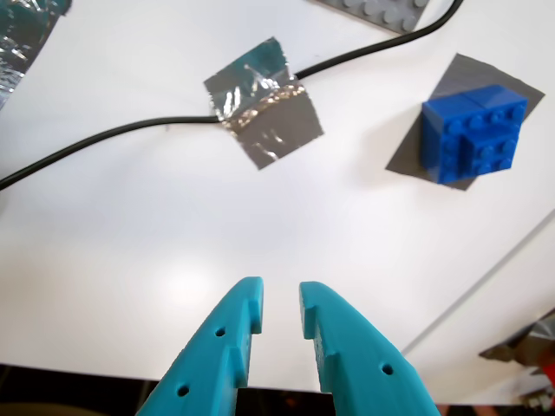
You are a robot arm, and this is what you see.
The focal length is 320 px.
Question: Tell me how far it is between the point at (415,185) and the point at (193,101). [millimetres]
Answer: 109 millimetres

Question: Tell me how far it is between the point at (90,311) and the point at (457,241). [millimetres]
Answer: 237 millimetres

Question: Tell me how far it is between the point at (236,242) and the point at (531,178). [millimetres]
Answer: 149 millimetres

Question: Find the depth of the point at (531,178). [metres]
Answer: 0.158 metres

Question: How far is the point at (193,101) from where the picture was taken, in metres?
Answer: 0.128 metres

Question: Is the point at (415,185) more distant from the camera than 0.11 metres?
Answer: yes

